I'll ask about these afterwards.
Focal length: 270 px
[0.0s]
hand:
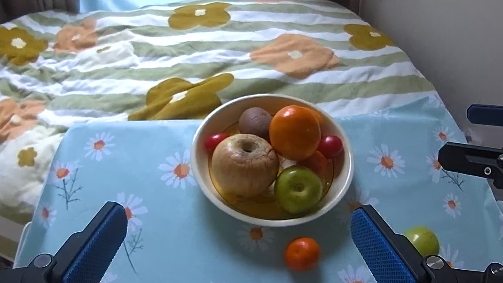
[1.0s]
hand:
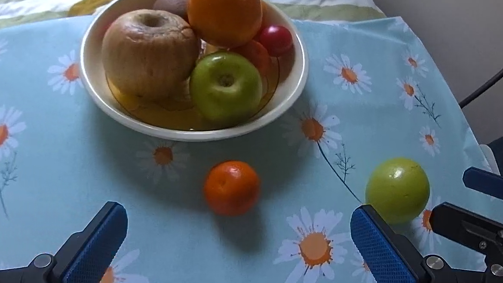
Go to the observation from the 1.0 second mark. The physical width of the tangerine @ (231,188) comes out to 3.5 centimeters.
